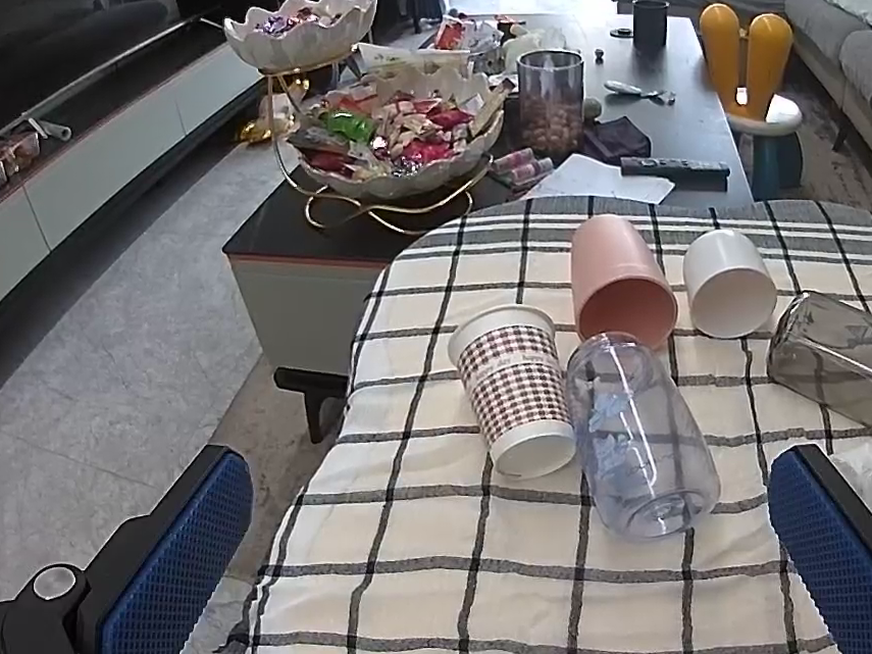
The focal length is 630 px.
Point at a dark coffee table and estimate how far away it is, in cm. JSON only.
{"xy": [680, 89], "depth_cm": 115.7}
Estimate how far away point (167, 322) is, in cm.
129.5
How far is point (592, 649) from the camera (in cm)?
28.1
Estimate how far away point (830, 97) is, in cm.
195.1
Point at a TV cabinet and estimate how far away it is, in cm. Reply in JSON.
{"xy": [39, 181], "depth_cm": 118.0}
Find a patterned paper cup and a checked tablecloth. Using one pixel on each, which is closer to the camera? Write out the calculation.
Patterned paper cup: at (513, 390), depth ≈ 36.2 cm
Checked tablecloth: at (517, 652), depth ≈ 28.1 cm
Compare the depths: 28.1 < 36.2
Closer to the camera: checked tablecloth
